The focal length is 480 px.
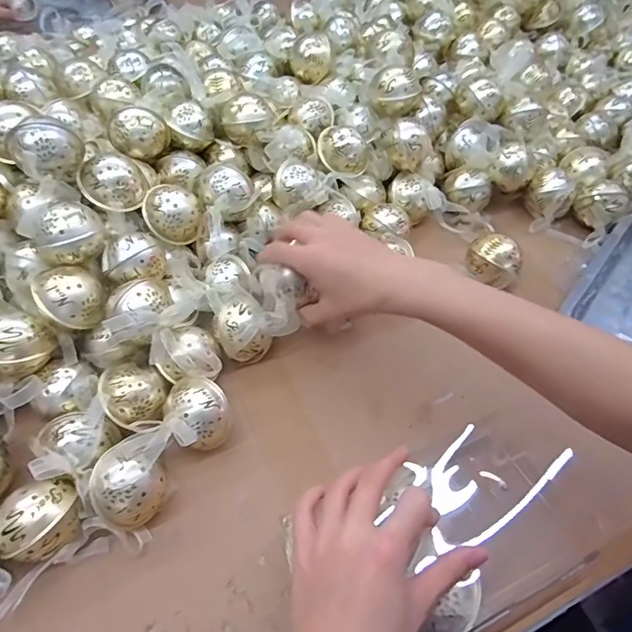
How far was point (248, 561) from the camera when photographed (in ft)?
1.179

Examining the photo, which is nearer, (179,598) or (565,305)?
(179,598)

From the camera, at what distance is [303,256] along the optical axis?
392 millimetres

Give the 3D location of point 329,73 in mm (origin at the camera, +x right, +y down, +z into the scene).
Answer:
(17, -301, 600)

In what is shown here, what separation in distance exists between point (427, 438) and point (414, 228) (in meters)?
0.268

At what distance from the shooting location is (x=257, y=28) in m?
0.715

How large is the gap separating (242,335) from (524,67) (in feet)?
1.589

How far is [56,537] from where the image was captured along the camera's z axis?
337mm

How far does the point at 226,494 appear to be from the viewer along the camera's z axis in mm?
387

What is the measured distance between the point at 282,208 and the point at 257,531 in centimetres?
31.6

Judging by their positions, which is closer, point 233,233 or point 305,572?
point 305,572

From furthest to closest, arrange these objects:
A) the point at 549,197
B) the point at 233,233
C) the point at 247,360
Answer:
the point at 549,197
the point at 233,233
the point at 247,360

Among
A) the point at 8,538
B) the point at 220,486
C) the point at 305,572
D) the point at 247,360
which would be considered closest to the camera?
the point at 305,572

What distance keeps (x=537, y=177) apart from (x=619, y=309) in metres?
0.179

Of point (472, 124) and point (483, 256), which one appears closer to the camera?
point (483, 256)

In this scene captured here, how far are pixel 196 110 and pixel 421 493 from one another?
44.0 centimetres

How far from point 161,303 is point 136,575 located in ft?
0.672

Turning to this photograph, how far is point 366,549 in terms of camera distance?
0.883 ft

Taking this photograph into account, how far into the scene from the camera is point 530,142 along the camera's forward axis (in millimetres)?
583

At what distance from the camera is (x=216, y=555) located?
0.362m

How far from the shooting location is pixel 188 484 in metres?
0.392

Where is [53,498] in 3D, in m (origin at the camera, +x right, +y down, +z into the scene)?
(-0.186, 0.129, 0.342)

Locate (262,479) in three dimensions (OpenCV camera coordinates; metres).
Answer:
(-0.043, 0.133, 0.392)
